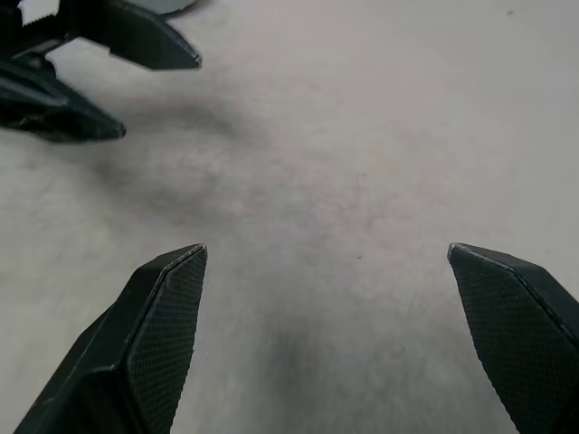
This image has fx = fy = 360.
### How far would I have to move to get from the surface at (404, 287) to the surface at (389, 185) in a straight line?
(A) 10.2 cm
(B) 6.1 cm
B

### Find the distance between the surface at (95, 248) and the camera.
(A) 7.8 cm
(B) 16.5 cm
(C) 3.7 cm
B

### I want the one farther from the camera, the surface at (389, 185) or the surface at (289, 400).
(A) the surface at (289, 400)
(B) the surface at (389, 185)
B

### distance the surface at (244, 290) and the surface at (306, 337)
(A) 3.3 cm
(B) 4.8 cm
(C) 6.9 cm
A

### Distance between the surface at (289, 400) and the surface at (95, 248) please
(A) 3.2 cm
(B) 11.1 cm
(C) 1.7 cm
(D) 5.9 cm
B

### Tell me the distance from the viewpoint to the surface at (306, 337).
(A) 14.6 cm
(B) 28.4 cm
A

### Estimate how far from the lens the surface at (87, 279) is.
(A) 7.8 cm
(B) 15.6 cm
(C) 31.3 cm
B

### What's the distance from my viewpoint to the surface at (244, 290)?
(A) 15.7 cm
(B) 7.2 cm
A

